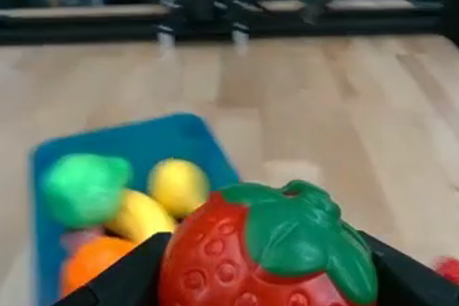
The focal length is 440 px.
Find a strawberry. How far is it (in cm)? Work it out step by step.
Location: (268, 274)
Opposite edges: (160, 302), (375, 297)
Apparent span = sqrt((375 - 160)^2 + (302 - 297)^2) = 215 px
Real span ≈ 3.8 cm
Depth = focal length * real span / apparent span = 440 * 3.8 / 215 = 7.8 cm
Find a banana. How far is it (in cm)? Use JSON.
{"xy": [142, 220], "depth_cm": 29.1}
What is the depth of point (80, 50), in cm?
63.1
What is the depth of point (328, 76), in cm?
53.3
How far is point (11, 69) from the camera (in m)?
0.59
